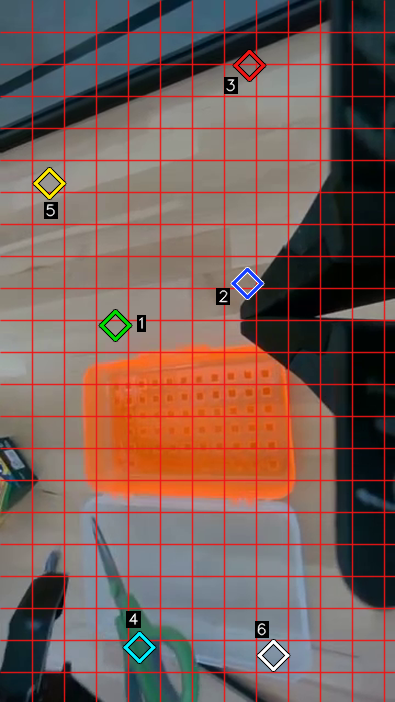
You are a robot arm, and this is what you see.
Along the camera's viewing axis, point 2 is 36.5cm out.
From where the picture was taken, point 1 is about 41.8cm away.
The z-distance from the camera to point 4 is 22.8cm.
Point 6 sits 31.8cm from the camera.
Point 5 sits 48.0cm from the camera.
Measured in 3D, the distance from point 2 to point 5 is 31.9cm.
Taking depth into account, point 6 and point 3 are 59.5cm apart.
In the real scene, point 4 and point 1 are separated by 29.8cm, point to point.
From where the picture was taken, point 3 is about 39.0cm away.
